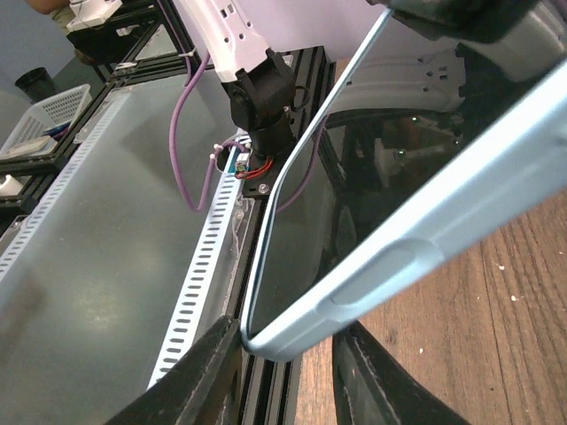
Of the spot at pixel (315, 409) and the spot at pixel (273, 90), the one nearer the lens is the spot at pixel (315, 409).
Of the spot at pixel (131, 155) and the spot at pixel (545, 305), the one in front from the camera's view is the spot at pixel (545, 305).
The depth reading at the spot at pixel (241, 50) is 16 inches.
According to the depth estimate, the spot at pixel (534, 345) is 12 inches from the camera.
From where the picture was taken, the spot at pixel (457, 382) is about 12 inches away.
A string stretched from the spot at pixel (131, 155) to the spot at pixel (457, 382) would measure 25 inches.
